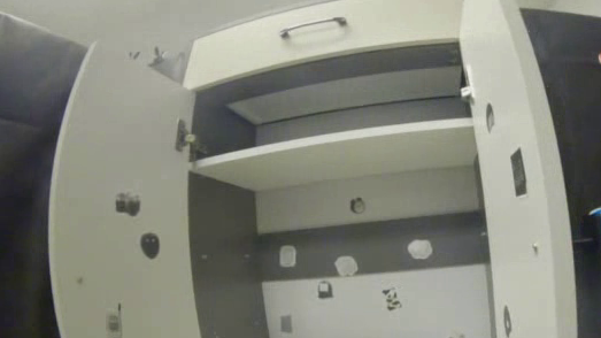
[request] Give me the range from the camera to the point at column 183, row 125. Measure in millimeters.
[reply] It's 599mm away.
[request] Depth reading at the point at column 564, row 277, in millimeters?
[reply] The camera is 173mm from the point at column 564, row 277.
[request] Guess how far the point at column 274, row 86 is from the lens. Measure in millimeters.
[reply] Depth: 684mm.
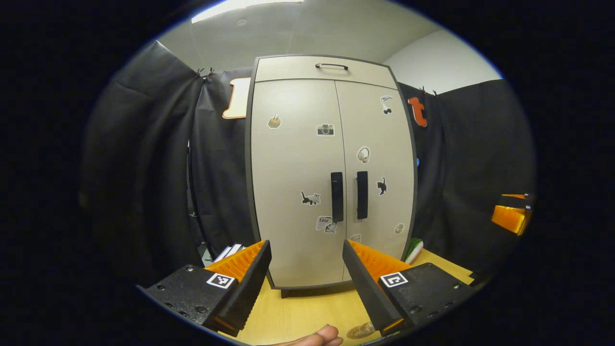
[request] Give me the range from the camera to the point at column 227, row 164. Measure in millimeters.
[reply] It's 703mm away.
[request] Depth reading at the point at column 219, row 157, in millimeters?
[reply] The camera is 690mm from the point at column 219, row 157.
[request] Guess how far the point at column 220, row 191 is from the lens. Measure in millimeters.
[reply] Depth: 697mm.
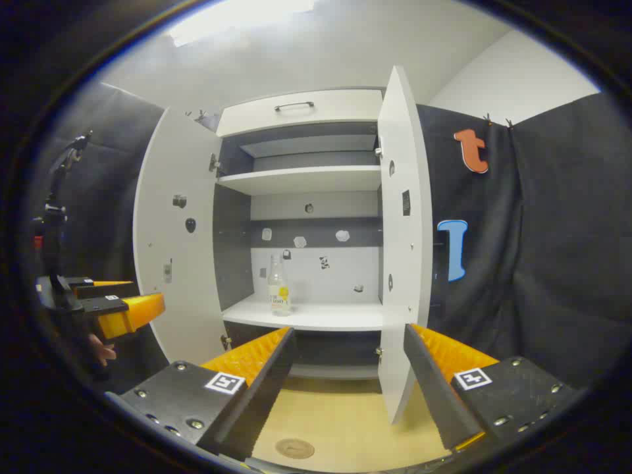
[request] Give me the range from the camera to the point at column 465, row 306. Measure in millimeters.
[reply] It's 757mm away.
[request] Depth reading at the point at column 188, row 205, in millimeters?
[reply] The camera is 425mm from the point at column 188, row 205.
[request] Guess how far the point at column 215, row 184 is from the lens. Measure in millimeters.
[reply] Depth: 543mm.
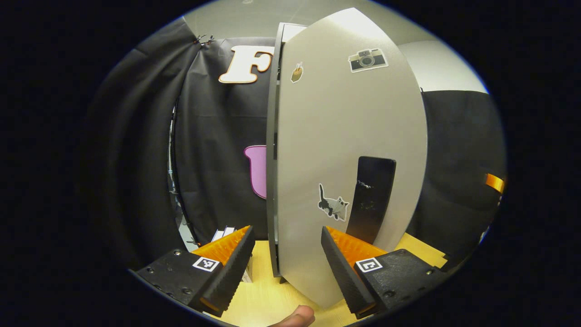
[request] Give me the range from the camera to the point at column 223, row 101. Measure in millimeters.
[reply] It's 537mm away.
[request] Depth reading at the point at column 245, row 187, in millimeters?
[reply] The camera is 651mm from the point at column 245, row 187.
[request] Guess how far the point at column 348, row 270 is from the lens. Measure in millimeters.
[reply] Depth: 61mm.
